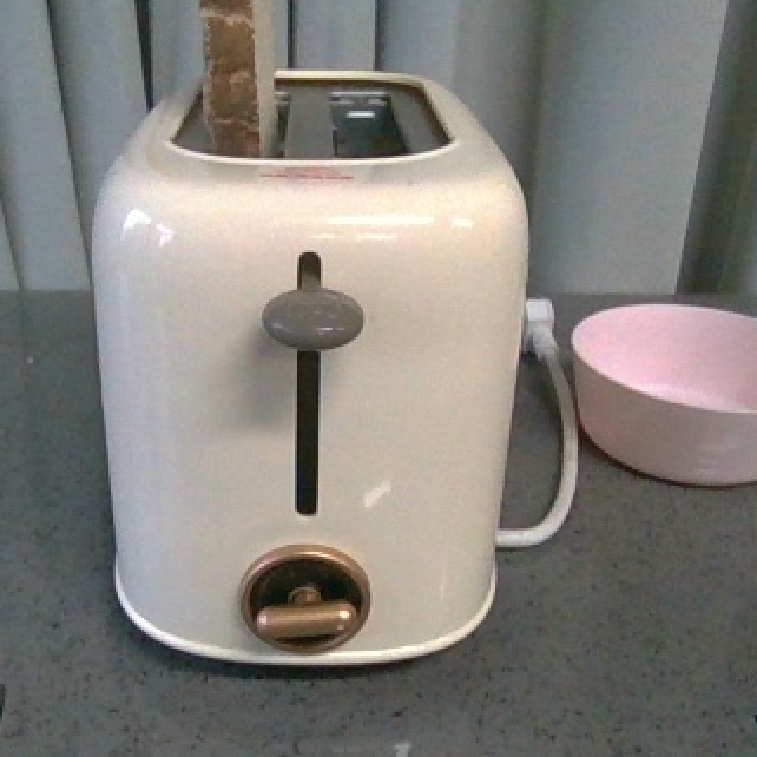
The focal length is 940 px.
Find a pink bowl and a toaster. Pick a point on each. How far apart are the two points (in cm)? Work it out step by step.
Pink bowl: pixel (652, 413), depth ≈ 40.0 cm
Toaster: pixel (312, 303), depth ≈ 22.1 cm
Gap across the image ≈ 15.3 cm
Depth gap = 40.0 − 22.1 = 17.9 cm
Total distance = √(gap across the image² + depth gap²) = √(15.3² + 17.9²) = 23.5 cm
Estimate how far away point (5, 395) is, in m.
0.495
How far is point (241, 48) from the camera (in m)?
0.287
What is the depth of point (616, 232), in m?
0.602
